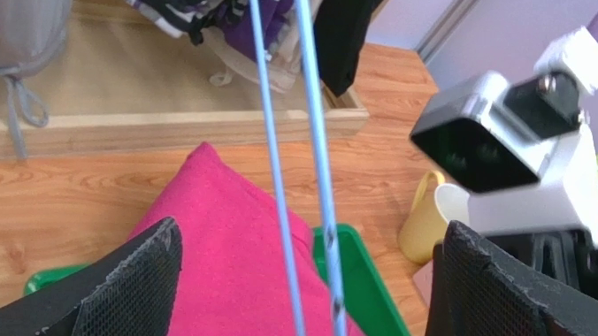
Estimate depth: the trousers at pixel x=232, y=298. Answer in cm. Tell me briefly.
Answer: Roughly 55.2 centimeters.
Now find how far the spot at pixel x=76, y=14 is from the trousers at pixel x=232, y=298. Answer in cm. Tell me briefly.
Answer: Around 46.1 centimeters.
Compute the norm of the vector from the spot at pixel x=290, y=48 to the spot at pixel x=5, y=42. Answer in cm. Tell me briefly.
Answer: They're about 30.3 centimeters apart.
Less than 200 centimeters from the camera: is that where the spot at pixel x=460, y=71 is? Return a boolean.
Answer: true
is the spot at pixel x=270, y=318 closer than 30 centimeters to the camera
Return a boolean.
Answer: false
In the actual world, the spot at pixel x=392, y=50 is how far from the spot at pixel x=95, y=69 (cm)? Tell me briefly.
Answer: Roughly 61.1 centimeters in a straight line.
How far is the spot at pixel x=95, y=69 from where the picture was taken (cm)? Tell me briefly.
Answer: 73.6 centimeters from the camera.
